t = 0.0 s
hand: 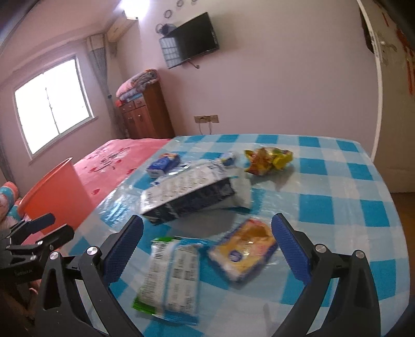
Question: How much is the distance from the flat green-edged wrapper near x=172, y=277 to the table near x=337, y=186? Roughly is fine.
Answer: Approximately 278 millimetres.

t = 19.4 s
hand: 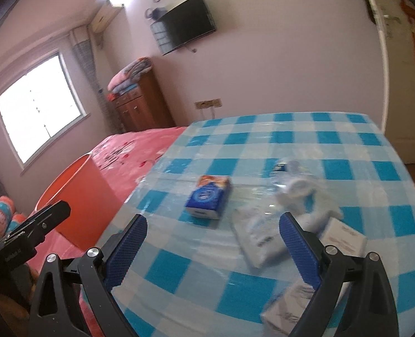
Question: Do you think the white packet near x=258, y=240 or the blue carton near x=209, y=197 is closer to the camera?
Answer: The white packet.

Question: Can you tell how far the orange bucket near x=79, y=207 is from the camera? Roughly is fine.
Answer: Approximately 264 millimetres.

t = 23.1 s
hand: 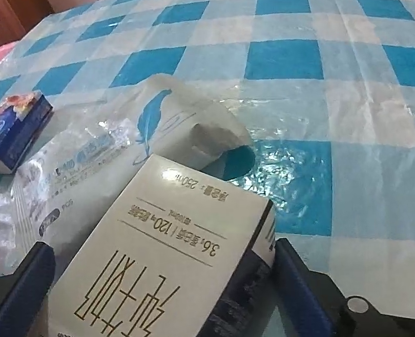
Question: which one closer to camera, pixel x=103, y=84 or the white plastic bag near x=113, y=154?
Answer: The white plastic bag near x=113, y=154.

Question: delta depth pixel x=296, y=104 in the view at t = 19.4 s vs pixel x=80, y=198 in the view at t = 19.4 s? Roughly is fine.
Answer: Approximately 1006 millimetres.

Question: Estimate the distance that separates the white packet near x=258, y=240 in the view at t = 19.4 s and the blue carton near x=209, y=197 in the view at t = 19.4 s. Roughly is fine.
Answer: Approximately 100 millimetres.

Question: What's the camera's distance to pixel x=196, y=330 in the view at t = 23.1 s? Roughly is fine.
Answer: Approximately 82 millimetres.

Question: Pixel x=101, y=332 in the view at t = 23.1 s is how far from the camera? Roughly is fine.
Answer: Approximately 83 millimetres.

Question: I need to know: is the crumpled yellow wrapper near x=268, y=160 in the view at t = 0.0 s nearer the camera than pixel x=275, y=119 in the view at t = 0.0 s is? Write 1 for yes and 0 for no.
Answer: 1

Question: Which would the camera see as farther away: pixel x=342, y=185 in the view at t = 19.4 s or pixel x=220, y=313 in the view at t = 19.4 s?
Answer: Pixel x=342, y=185 in the view at t = 19.4 s.

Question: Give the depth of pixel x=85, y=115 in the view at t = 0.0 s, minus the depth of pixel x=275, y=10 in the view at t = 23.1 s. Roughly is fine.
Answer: 1830 millimetres.

